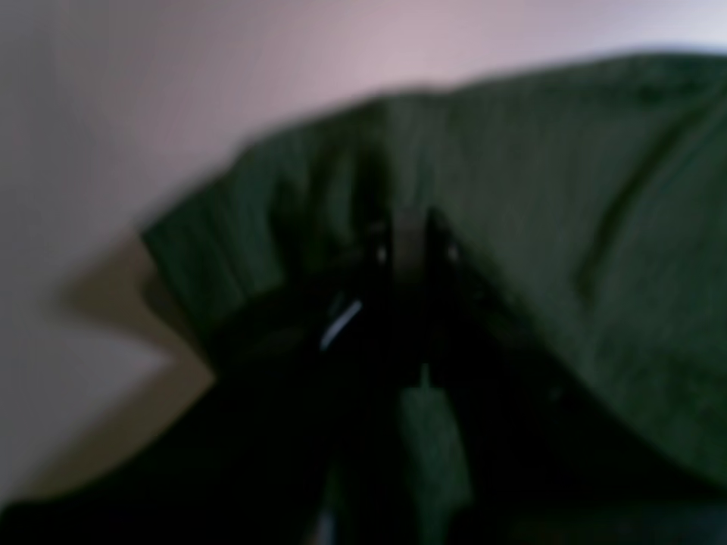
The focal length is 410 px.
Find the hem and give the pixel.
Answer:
[279, 228]

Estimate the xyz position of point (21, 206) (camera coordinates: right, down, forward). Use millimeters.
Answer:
(-96, -19, 127)

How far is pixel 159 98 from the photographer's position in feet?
0.45

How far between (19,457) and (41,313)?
3.6 cm

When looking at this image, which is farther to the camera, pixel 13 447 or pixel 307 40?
pixel 307 40

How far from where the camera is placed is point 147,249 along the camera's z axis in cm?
12.6

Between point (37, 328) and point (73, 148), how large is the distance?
5.4 centimetres

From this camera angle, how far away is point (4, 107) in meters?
0.13

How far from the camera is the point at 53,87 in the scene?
5.38 inches

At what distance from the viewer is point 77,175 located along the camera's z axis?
130 mm

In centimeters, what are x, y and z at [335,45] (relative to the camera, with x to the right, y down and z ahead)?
(-0.9, -8.1, 14.9)

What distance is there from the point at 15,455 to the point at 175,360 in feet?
0.14

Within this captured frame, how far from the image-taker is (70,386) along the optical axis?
115 mm

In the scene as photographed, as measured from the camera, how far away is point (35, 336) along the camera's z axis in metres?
0.12

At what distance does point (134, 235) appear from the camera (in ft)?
0.42

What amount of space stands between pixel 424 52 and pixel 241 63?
0.211 feet
